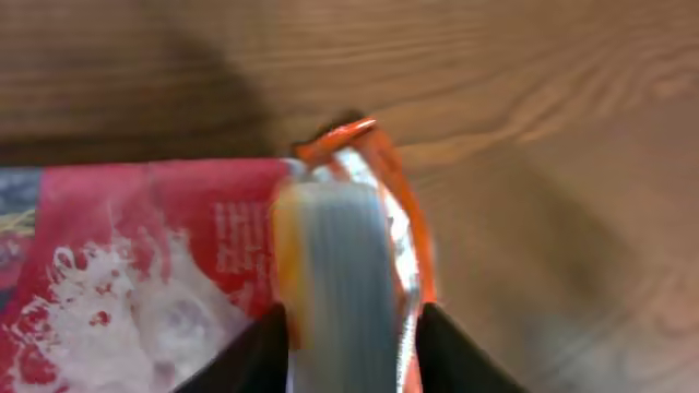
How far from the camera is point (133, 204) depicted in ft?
0.344

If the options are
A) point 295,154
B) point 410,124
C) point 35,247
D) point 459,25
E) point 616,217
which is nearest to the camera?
point 35,247

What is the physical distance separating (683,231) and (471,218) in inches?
11.35

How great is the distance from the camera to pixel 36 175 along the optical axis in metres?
0.100

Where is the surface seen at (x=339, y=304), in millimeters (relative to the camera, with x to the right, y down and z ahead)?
(-3, 28, 93)

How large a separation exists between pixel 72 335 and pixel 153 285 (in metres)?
0.022

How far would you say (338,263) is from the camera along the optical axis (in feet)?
0.315

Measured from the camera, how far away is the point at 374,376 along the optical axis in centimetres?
9.1

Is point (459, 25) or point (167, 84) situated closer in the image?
point (167, 84)

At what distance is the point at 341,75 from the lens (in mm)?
209

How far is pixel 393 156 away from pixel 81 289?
0.164 m

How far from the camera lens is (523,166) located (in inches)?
10.46

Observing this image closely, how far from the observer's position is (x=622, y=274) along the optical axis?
0.994ft

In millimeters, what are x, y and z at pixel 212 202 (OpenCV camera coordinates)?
(-45, 2, 116)

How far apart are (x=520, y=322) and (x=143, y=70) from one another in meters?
0.271

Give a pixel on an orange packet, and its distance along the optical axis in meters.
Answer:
[402,194], 0.208 meters

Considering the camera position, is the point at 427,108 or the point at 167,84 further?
the point at 427,108

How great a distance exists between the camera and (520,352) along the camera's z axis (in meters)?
0.240
